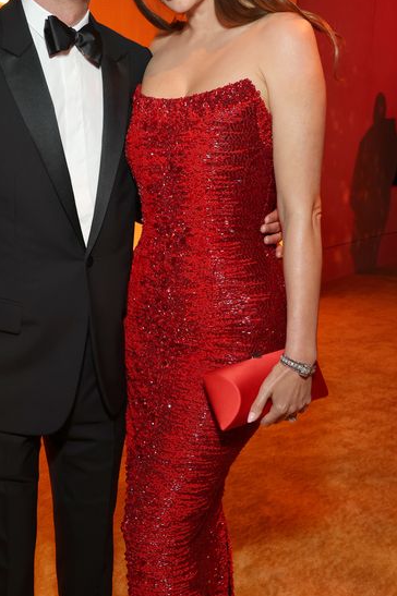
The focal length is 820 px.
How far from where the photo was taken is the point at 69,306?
165 cm

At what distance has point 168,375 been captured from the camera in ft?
5.57

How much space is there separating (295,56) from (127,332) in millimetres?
670

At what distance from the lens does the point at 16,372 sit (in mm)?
1645

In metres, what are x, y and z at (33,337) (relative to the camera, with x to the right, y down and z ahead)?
(-0.33, 0.08, 1.63)

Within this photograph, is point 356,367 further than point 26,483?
Yes

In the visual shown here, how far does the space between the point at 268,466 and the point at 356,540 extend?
2.12ft

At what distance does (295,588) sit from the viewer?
2625 mm

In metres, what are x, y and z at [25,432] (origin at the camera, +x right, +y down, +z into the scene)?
(-0.35, 0.28, 1.65)

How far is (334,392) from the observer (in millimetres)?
4426

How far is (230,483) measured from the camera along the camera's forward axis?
3363 millimetres

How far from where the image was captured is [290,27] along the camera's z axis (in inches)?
62.2

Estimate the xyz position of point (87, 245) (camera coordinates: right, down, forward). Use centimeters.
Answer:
(-23, -11, 166)

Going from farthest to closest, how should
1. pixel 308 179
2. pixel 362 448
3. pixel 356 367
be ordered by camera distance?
pixel 356 367 > pixel 362 448 > pixel 308 179

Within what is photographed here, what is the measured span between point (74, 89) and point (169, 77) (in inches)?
8.0

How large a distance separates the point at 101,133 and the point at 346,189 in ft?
19.6

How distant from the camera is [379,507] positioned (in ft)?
10.5

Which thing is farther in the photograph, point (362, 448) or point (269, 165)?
point (362, 448)

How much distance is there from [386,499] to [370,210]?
4.98m

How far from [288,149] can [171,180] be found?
0.24m

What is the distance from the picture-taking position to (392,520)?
309cm

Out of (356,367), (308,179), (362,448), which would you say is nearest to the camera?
(308,179)
